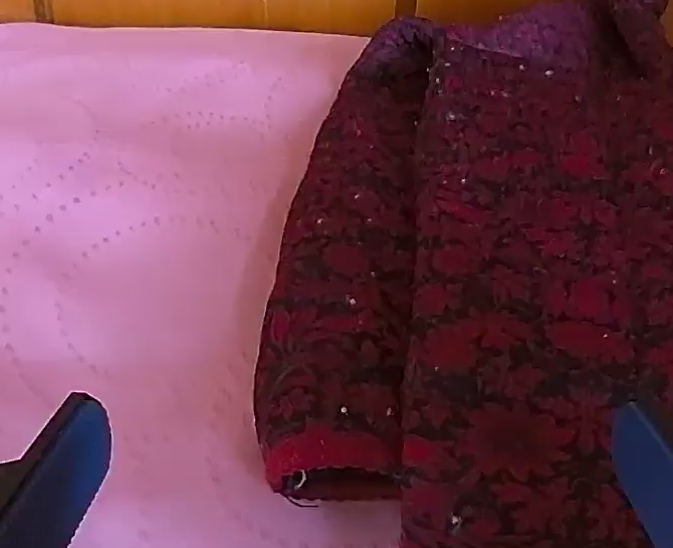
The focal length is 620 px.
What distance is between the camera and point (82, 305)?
0.863 feet

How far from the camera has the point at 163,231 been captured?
0.983 ft

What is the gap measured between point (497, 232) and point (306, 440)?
112 millimetres

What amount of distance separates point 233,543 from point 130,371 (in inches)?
3.38

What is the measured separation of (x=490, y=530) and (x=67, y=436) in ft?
0.393

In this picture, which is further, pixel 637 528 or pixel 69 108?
pixel 69 108

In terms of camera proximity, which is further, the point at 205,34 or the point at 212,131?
the point at 205,34

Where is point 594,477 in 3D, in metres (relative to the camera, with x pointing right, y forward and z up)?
(0.076, 0.169, -0.062)

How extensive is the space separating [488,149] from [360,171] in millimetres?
64

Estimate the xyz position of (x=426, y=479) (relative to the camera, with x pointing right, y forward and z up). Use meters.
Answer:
(0.026, 0.174, -0.060)

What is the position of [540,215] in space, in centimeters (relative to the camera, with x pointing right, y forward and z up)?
(8.5, 24.8, 2.4)

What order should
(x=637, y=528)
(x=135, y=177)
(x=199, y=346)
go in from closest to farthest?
(x=637, y=528) → (x=199, y=346) → (x=135, y=177)

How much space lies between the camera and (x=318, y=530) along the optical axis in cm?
19.7

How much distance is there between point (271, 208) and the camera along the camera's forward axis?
0.312m

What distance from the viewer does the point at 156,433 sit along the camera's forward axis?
222 millimetres

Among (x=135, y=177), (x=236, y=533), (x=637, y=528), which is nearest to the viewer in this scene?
(x=637, y=528)

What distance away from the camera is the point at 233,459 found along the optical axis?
0.713 feet

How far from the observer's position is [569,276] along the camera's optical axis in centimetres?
22.3

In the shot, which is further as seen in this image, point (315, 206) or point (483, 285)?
point (315, 206)

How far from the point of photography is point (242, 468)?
8.45 inches

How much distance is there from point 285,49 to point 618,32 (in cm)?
25.8

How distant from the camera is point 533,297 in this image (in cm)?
21.6

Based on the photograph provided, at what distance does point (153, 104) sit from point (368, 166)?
177mm
